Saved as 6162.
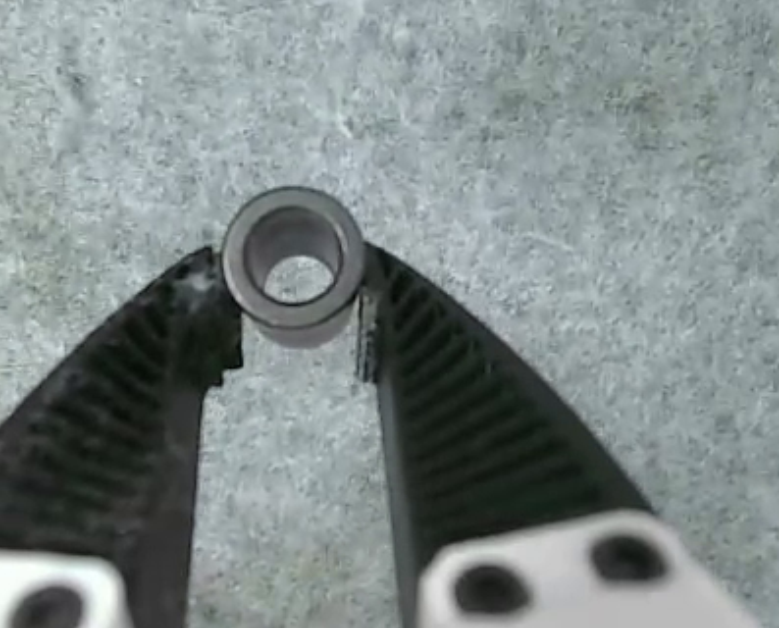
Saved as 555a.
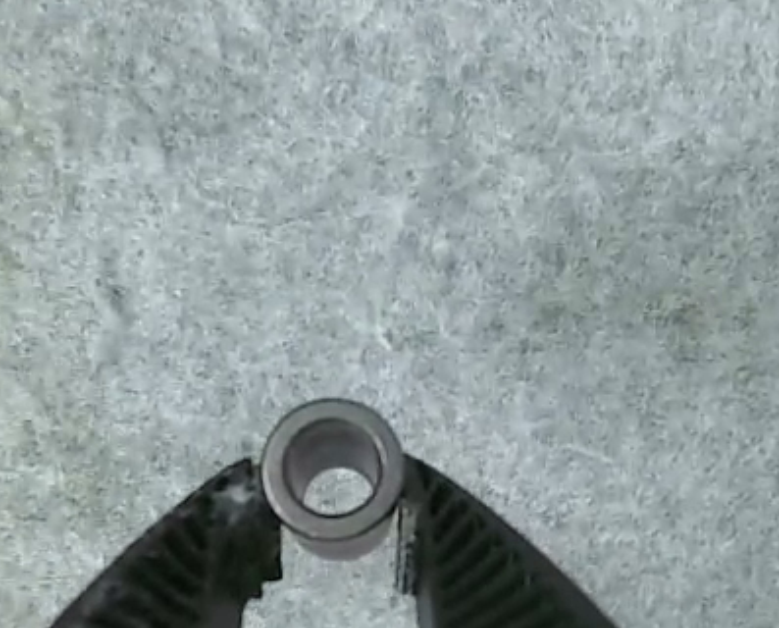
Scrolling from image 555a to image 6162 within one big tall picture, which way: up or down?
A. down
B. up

A.

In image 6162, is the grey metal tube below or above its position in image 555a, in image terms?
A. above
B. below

A.

